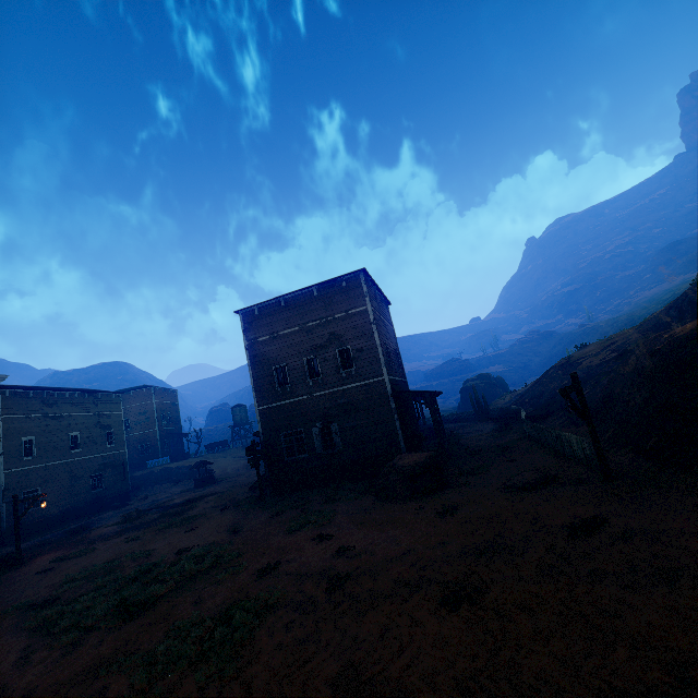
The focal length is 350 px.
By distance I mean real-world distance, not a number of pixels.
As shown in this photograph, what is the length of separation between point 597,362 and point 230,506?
89.2ft

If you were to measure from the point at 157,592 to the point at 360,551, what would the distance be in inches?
221

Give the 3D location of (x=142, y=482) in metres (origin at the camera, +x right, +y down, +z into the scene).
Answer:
(-24.65, 15.93, 41.62)

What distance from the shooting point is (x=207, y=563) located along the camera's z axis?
35.9ft

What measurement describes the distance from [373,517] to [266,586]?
431 centimetres

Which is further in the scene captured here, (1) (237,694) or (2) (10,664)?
(2) (10,664)

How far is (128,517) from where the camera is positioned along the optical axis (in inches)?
907

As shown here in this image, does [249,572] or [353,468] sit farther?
[353,468]

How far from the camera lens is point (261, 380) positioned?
813 inches

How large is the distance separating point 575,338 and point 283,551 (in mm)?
83244

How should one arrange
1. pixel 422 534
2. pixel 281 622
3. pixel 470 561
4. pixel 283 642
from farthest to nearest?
pixel 422 534 → pixel 470 561 → pixel 281 622 → pixel 283 642

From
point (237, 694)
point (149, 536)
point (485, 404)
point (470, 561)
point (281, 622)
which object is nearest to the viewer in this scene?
point (237, 694)

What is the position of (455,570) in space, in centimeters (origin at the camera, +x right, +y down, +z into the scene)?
(216, 450, 708)

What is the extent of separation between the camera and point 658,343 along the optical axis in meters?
13.0

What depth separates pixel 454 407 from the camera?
6625cm

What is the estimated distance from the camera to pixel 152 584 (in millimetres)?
10445

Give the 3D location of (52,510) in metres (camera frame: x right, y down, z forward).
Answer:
(-23.66, 12.94, 27.89)

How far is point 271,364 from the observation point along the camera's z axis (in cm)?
2059

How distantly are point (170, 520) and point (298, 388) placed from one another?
10369 millimetres

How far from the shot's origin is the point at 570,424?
57.0 ft

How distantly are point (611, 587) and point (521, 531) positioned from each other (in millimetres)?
2653

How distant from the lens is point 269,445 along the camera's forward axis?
65.7ft

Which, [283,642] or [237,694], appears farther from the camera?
[283,642]
